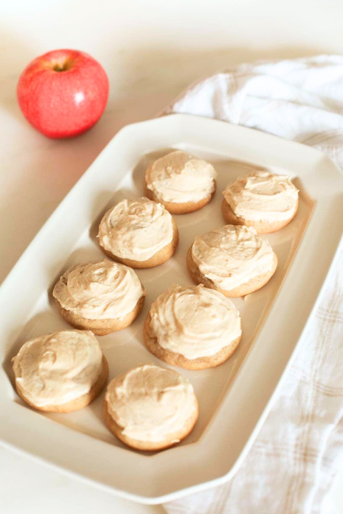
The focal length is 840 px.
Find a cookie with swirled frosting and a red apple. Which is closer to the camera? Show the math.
Cookie with swirled frosting: at (193, 327), depth ≈ 56.2 cm
Red apple: at (63, 93), depth ≈ 68.6 cm
Compare the depths: 56.2 < 68.6
Closer to the camera: cookie with swirled frosting
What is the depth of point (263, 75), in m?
0.70
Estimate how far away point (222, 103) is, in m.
0.70
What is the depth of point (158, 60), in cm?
81.2
